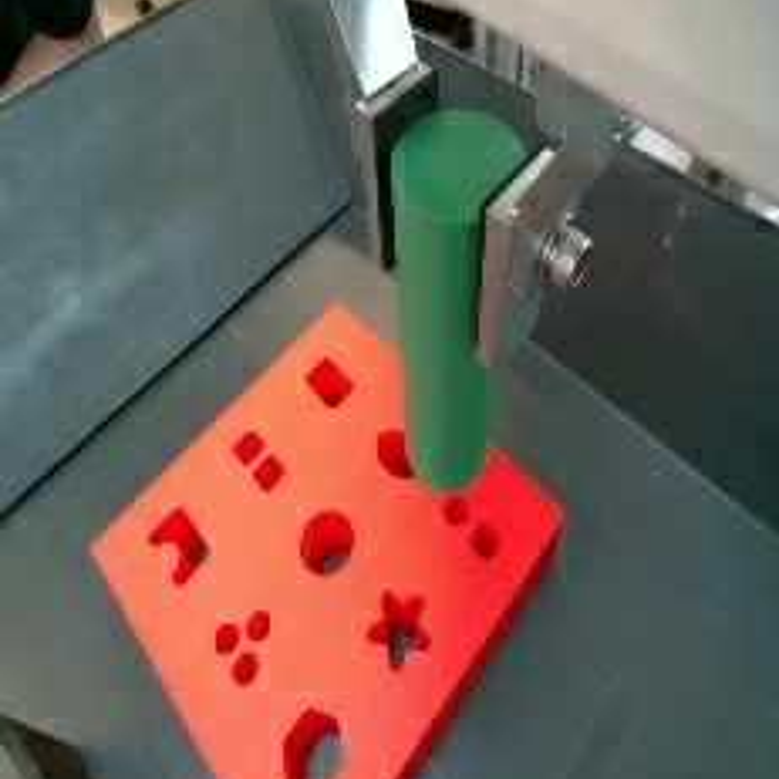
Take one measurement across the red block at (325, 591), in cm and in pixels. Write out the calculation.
True span ~ 23.1 cm
Endpoints: (186, 452), (448, 714)
Apparent span = sqrt((448 - 186)**2 + (714 - 452)**2) = 371 px
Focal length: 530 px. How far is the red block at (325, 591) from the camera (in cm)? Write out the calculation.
Distance from the camera = focal length * true span / apparent span = 530 * 23.1 / 371 = 33.0 cm
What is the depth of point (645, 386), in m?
0.411
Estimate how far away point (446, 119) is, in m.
0.132
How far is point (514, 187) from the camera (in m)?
0.111
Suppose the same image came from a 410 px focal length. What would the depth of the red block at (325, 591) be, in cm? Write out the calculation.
Distance from the camera = focal length * true span / apparent span = 410 * 23.1 / 371 = 25.5 cm
